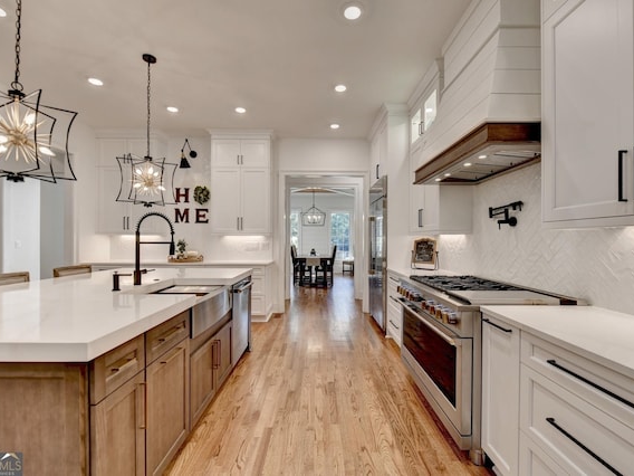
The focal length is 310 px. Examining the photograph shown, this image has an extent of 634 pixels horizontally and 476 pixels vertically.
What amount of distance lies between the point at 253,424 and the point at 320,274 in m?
8.30

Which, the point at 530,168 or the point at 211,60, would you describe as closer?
the point at 530,168

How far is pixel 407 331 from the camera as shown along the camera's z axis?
278 centimetres

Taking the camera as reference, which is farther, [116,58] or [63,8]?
[116,58]

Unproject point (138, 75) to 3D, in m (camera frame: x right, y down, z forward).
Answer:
(-1.89, -1.72, 3.26)

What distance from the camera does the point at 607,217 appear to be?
129 centimetres

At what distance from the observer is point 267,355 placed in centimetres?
339

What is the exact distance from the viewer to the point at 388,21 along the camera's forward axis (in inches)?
97.6

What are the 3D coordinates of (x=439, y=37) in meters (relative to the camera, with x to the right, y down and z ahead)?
(1.04, -1.70, 2.68)

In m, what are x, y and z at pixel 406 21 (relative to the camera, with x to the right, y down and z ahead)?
(0.71, -1.71, 2.48)

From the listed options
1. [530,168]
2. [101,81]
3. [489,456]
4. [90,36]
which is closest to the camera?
[489,456]

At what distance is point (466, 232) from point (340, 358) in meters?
1.79

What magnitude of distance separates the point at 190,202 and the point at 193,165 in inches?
25.2

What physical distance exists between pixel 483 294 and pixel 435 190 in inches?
54.4

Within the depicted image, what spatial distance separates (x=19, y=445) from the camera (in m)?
1.06

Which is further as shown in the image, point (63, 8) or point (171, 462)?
point (63, 8)

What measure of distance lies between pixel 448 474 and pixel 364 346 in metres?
1.96

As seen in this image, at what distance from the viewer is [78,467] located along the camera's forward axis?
3.46 feet

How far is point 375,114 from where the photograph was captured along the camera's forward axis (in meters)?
4.38

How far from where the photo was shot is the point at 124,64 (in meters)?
3.05

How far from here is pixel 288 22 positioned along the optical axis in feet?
8.15

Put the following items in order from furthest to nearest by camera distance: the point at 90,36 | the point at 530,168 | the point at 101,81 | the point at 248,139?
1. the point at 248,139
2. the point at 101,81
3. the point at 90,36
4. the point at 530,168

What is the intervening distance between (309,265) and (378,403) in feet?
17.9
